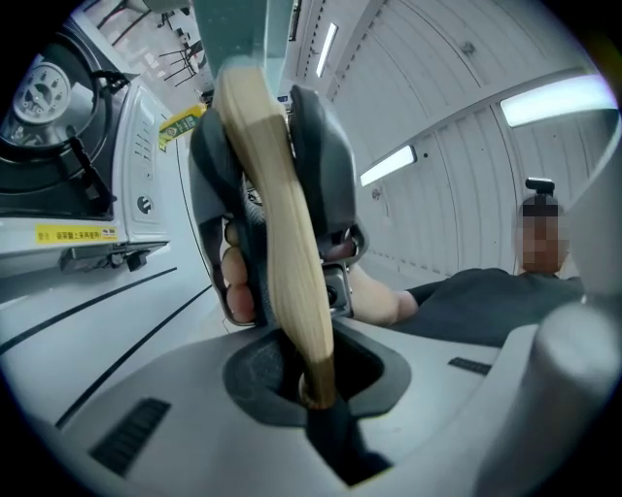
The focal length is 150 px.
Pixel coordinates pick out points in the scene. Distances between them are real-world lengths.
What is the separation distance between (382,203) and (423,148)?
1.246 metres

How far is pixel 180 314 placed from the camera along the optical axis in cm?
19.7

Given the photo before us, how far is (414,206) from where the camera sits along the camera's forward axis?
186.3cm

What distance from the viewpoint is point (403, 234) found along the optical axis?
226.8 cm

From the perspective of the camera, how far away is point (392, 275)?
2854 millimetres

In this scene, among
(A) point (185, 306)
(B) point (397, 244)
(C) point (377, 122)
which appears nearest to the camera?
(A) point (185, 306)

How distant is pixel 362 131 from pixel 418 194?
1612mm

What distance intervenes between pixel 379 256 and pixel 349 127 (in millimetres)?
2897

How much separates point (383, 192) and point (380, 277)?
1.971 m

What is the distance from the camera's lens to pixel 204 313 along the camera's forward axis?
265mm

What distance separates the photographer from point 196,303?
9.89 inches

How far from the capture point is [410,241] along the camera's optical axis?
7.107 ft

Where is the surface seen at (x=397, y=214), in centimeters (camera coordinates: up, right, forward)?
(58.0, 148.0, 225.0)

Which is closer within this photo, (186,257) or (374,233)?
(186,257)

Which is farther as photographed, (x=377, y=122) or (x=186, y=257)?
(x=377, y=122)

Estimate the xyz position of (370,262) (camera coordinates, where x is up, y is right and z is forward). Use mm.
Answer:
(-372, 1522, 3563)

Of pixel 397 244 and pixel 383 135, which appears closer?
pixel 383 135

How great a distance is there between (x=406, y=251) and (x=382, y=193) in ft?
3.720

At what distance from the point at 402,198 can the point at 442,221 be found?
0.732m

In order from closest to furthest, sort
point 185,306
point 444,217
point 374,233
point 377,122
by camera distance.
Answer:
point 185,306 → point 444,217 → point 377,122 → point 374,233

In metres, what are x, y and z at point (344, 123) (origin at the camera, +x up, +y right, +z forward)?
(2.699, 0.728, 2.576)

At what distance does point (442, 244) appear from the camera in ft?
5.193

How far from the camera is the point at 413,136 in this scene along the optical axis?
1.212 meters
